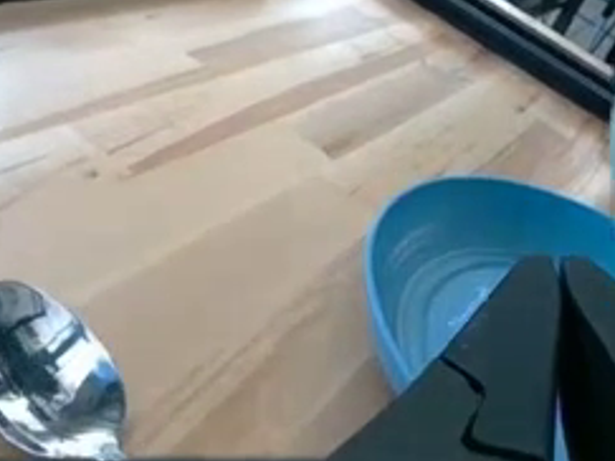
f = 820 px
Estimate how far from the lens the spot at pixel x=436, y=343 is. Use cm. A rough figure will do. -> 37
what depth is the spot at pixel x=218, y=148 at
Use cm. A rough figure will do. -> 44
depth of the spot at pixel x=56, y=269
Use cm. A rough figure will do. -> 34
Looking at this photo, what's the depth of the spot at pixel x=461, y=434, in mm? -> 63
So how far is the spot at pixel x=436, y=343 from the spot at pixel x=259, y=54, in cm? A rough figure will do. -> 26
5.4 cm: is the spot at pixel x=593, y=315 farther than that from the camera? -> Yes.
